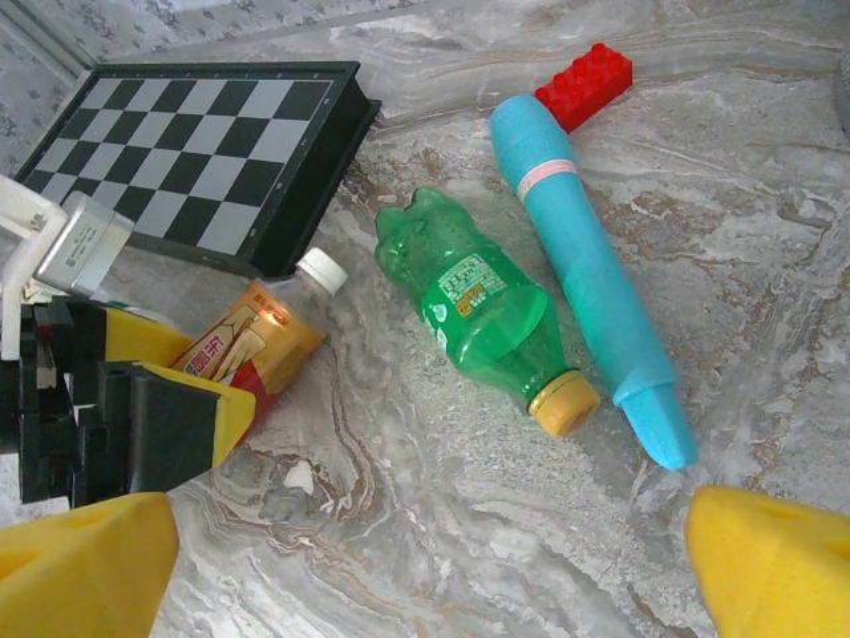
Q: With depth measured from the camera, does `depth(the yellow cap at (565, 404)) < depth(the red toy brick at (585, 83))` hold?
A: yes
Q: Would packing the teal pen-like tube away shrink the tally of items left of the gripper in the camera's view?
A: no
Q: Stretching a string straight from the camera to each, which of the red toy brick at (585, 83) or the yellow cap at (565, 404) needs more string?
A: the red toy brick
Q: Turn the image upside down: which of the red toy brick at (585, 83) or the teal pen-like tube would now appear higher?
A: the teal pen-like tube
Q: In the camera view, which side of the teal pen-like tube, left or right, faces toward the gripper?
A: left
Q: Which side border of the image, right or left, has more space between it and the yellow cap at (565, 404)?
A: left
